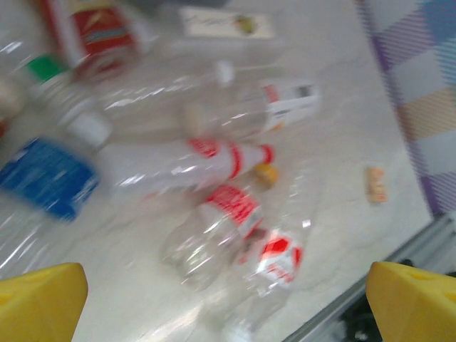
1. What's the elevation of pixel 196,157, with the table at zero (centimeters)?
Its height is 5 cm.
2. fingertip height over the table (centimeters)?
The tips are 21 cm up.
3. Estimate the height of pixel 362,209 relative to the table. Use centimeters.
Its height is 0 cm.
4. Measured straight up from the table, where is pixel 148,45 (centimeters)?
It's 4 cm up.
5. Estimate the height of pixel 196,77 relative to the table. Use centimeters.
Its height is 4 cm.
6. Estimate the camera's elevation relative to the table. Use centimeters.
It's 30 cm up.
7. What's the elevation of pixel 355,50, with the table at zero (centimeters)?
Its height is 0 cm.
